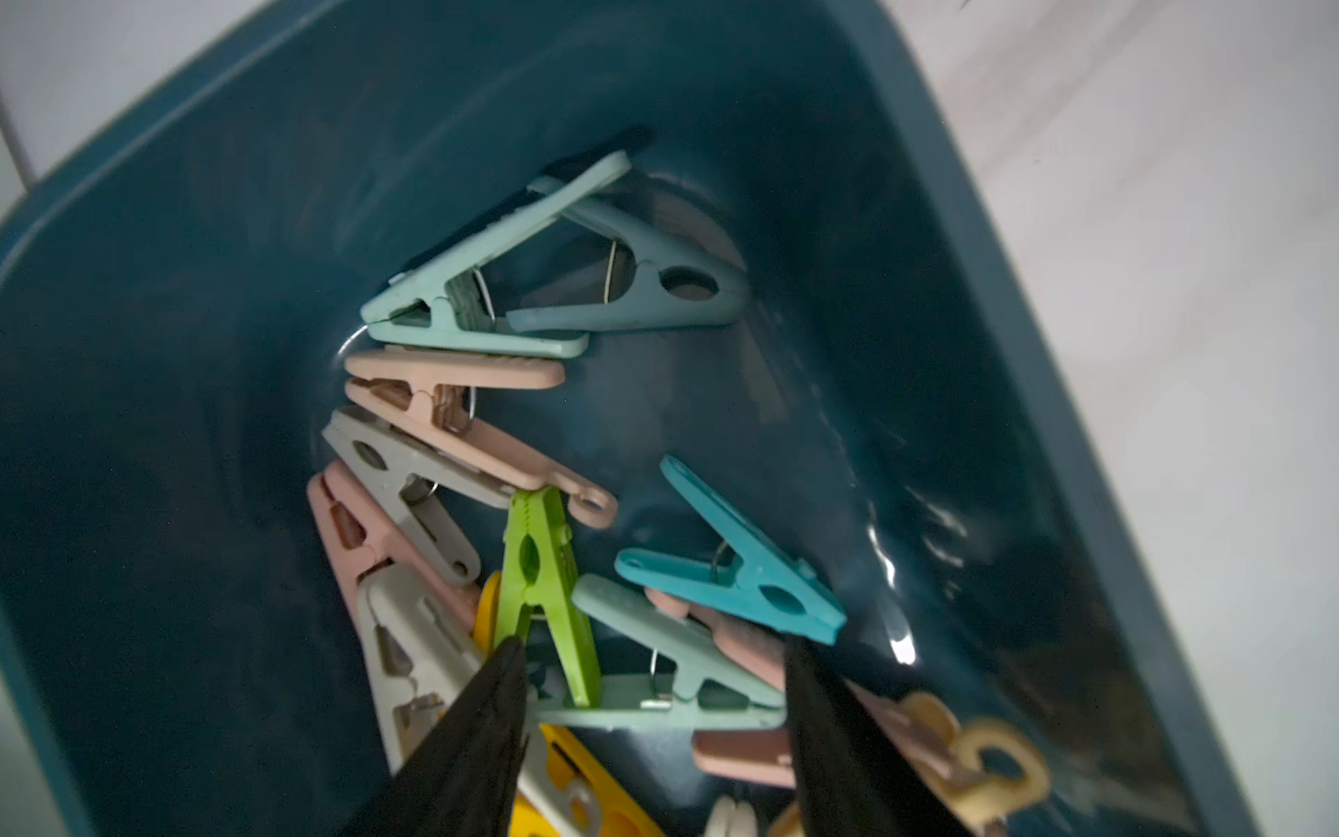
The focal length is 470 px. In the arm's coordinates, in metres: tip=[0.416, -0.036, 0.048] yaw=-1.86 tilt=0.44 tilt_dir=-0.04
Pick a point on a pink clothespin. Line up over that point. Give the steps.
Pink clothespin: pixel (365, 542)
Where the gripper would land: (666, 623)
Offset right in the image ≈ -0.080 m
Offset up in the image ≈ 0.015 m
Image right, in the arm's axes = (cos(yaw), sin(yaw)) = (cos(-1.86), sin(-1.86)) = (-0.285, -0.958)
Image up, in the arm's axes = (-sin(yaw), cos(yaw)) = (0.958, -0.285)
Move = offset right × image right + offset up × image up = -0.080 × (-0.285, -0.958) + 0.015 × (0.958, -0.285) = (0.037, 0.072) m
Goal = tip + move = (0.416, -0.036) + (0.037, 0.072) = (0.453, 0.036) m
Length of the move = √(0.037² + 0.072²) = 0.081 m
Lined up to begin with (within 0.02 m)? 0.081 ≥ 0.02, so no
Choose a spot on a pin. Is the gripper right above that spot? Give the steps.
Pin: pixel (736, 702)
Where the gripper would land: (666, 623)
Offset right in the image ≈ 0.017 m
Offset up in the image ≈ -0.017 m
Image right, in the arm's axes = (cos(yaw), sin(yaw)) = (cos(-1.86), sin(-1.86)) = (-0.285, -0.958)
Image up, in the arm's axes = (-sin(yaw), cos(yaw)) = (0.958, -0.285)
Move = offset right × image right + offset up × image up = 0.017 × (-0.285, -0.958) + (-0.017) × (0.958, -0.285) = (-0.021, -0.011) m
Goal = tip + move = (0.416, -0.036) + (-0.021, -0.011) = (0.395, -0.047) m
Length of the move = √((-0.021)² + (-0.011)²) = 0.024 m
Lined up (within 0.02 m)? 0.024 ≥ 0.02, so no
